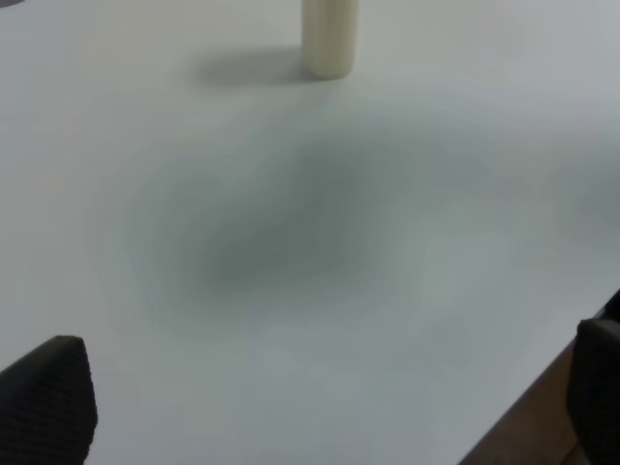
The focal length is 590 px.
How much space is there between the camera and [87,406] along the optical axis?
11.8 cm

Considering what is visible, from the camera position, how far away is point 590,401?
4.42 inches

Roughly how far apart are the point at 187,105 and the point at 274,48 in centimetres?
8.0

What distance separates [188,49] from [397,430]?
0.322m

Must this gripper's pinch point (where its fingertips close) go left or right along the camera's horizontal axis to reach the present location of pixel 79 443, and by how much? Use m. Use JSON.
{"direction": "left", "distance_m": 0.047}

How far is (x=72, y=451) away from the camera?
0.364 ft

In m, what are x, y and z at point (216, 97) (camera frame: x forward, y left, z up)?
(0.446, 0.072, 0.103)

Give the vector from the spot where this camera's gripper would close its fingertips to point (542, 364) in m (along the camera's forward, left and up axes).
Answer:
(0.221, -0.130, -0.045)

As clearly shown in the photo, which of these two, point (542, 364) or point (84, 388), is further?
point (542, 364)

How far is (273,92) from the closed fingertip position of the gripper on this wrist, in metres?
0.351

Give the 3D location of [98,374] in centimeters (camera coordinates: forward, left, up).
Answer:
(37.0, 13.3, -8.8)

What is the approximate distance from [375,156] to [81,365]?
319 mm

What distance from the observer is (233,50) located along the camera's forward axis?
0.461 metres

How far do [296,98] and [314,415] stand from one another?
0.227m

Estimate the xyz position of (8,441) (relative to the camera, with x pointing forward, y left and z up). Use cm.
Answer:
(9.1, 4.6, -3.2)

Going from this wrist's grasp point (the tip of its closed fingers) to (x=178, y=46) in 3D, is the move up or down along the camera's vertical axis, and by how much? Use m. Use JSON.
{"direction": "up", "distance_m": 0.178}

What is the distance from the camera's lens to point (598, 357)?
10.9 cm

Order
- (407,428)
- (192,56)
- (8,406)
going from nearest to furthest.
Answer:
1. (8,406)
2. (407,428)
3. (192,56)

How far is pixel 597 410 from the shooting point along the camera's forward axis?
11.0cm

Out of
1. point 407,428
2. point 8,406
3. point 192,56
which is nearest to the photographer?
point 8,406

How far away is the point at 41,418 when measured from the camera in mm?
100

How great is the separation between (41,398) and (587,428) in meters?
0.100

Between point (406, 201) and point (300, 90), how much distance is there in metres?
0.121

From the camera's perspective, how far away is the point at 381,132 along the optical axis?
418mm

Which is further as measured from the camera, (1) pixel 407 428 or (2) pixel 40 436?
(1) pixel 407 428

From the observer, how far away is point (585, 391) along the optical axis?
0.375 ft

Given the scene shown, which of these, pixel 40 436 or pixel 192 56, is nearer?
pixel 40 436
